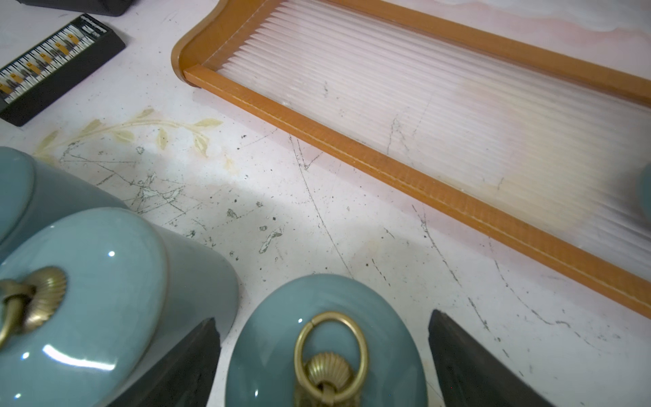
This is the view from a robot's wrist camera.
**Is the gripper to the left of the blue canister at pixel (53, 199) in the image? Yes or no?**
no

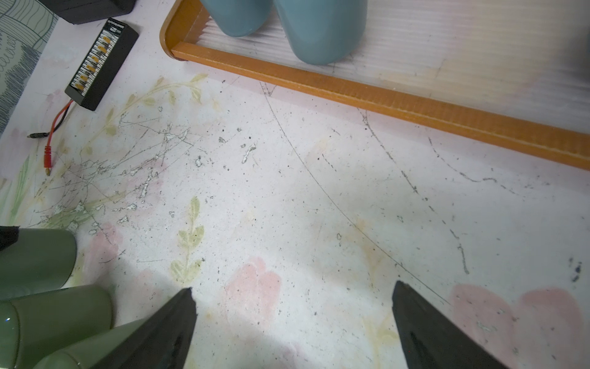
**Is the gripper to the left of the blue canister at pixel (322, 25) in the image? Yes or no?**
yes

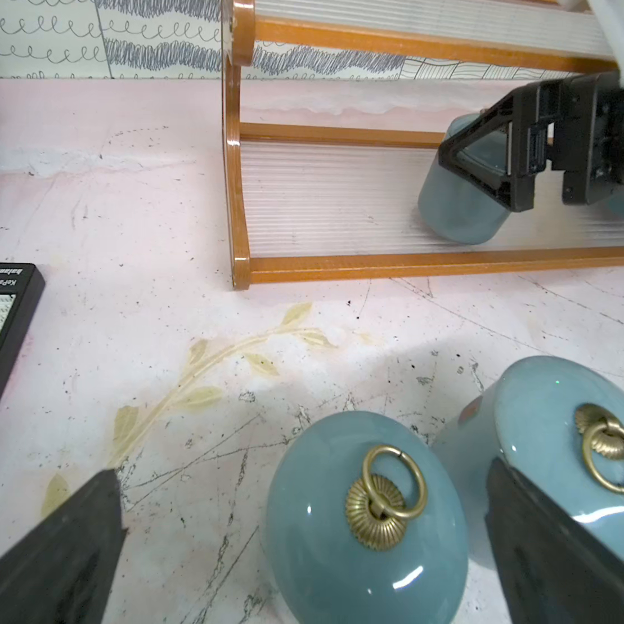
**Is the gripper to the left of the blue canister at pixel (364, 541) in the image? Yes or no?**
yes

